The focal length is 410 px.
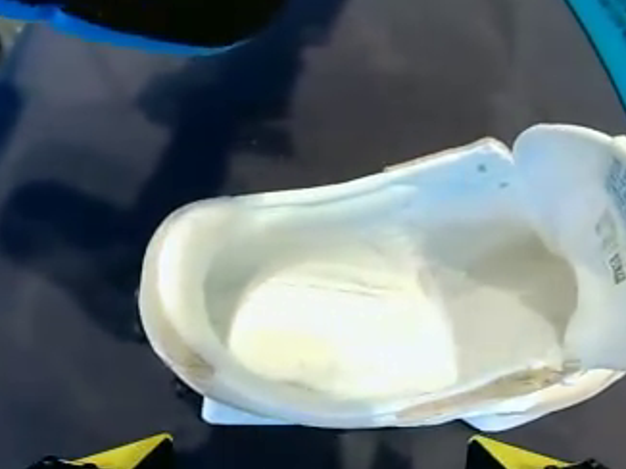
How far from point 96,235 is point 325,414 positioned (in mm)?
185

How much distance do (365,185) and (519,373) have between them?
0.08 m

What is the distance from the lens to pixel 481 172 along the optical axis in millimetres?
130

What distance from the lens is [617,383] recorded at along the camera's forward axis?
20.8 centimetres

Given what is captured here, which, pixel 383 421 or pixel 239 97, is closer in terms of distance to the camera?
pixel 383 421

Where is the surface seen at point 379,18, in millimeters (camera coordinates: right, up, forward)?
(57, 197, 325)

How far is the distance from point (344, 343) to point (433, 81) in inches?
8.71

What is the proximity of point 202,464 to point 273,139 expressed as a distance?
0.654ft

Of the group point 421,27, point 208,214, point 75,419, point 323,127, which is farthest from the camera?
point 421,27

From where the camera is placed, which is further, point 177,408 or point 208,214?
point 177,408

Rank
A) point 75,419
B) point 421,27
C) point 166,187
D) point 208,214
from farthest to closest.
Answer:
point 421,27 > point 166,187 > point 75,419 > point 208,214

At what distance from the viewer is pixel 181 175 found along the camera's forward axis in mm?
245

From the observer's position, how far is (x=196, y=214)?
10.6 centimetres

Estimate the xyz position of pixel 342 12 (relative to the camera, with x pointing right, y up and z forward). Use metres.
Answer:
(0.025, 0.201, 0.324)

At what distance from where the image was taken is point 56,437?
0.578 ft

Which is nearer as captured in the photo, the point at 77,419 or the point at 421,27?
the point at 77,419

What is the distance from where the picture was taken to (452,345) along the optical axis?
0.614 feet

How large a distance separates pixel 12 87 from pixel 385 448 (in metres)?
0.41

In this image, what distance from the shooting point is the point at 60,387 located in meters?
0.19

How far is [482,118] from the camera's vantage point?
284mm

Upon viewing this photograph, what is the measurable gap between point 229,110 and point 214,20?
0.21 metres

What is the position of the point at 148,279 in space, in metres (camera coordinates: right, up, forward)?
(-0.042, -0.010, 0.096)

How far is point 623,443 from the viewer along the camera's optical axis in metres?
0.19
